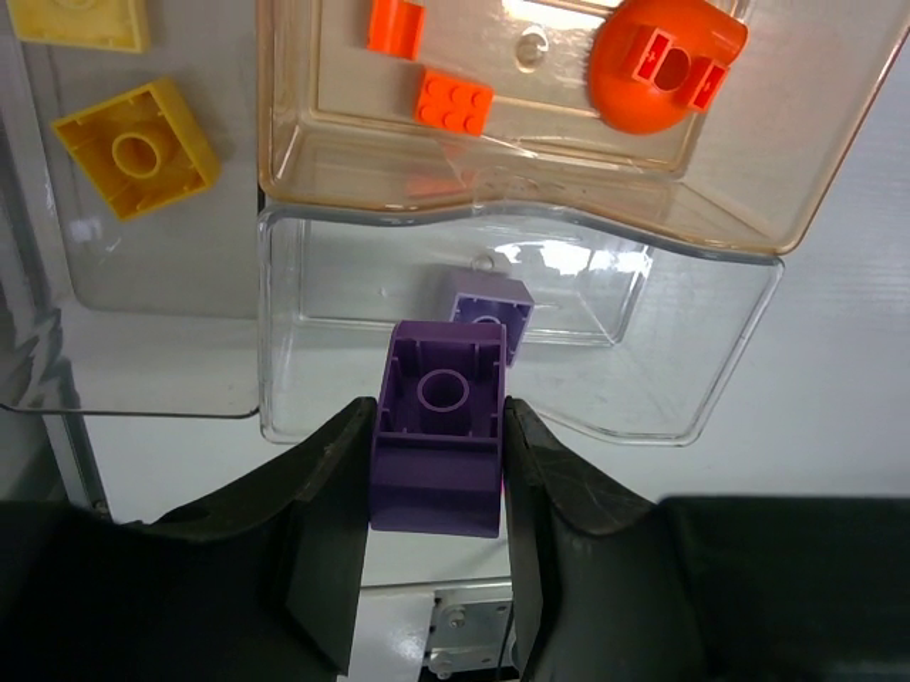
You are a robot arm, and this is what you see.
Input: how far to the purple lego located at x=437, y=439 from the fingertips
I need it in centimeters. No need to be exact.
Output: approximately 2cm
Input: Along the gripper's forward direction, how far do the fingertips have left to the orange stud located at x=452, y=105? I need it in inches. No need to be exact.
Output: approximately 4in
